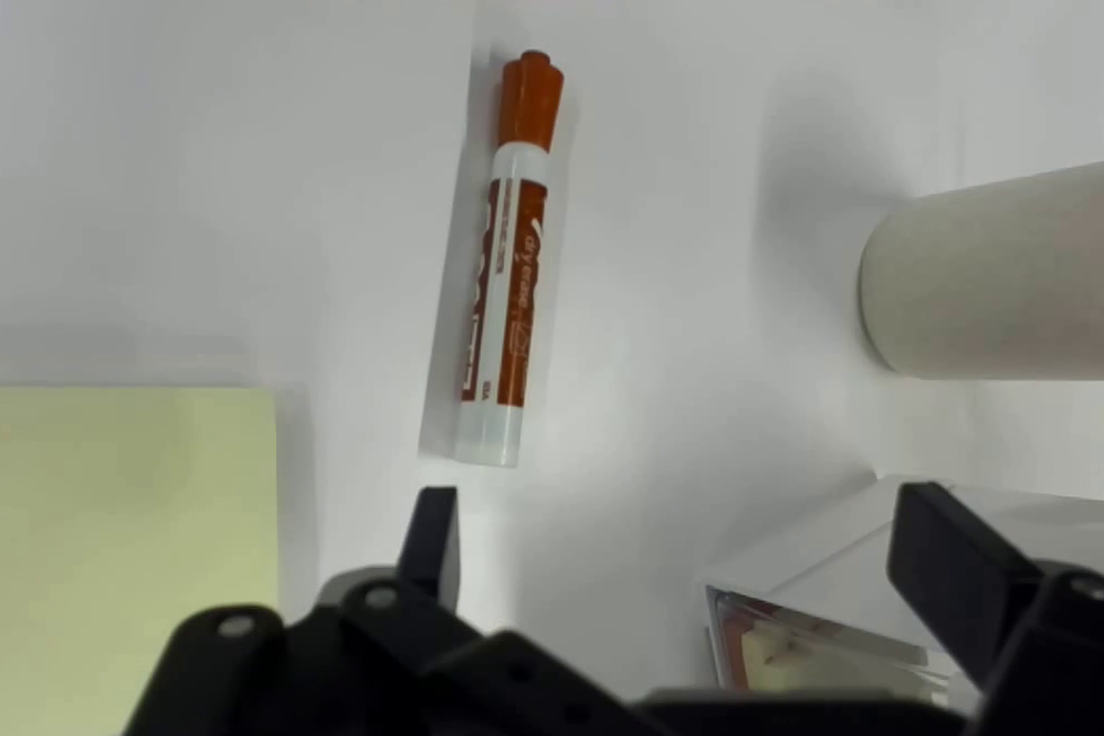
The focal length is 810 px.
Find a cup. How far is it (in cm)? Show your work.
Pixel: (1037, 274)
Edges: (1042, 174), (1042, 378)
Size in the image = 378 − 174 = 204 px
Physical size ≈ 7.3 cm
Distance = focal length × physical size / size in the image = 810 × 7.3 / 204 = 29.0 cm
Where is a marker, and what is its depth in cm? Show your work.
Pixel: (531, 90)
Edges: (485, 463), (537, 50)
Size in the image = √((537 − 485)² + (463 − 50)²) = 416 px
Physical size ≈ 11.7 cm
Distance = focal length × physical size / size in the image = 810 × 11.7 / 416 = 22.8 cm
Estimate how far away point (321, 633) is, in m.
0.11
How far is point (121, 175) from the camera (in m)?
0.18
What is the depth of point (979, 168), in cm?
39.2
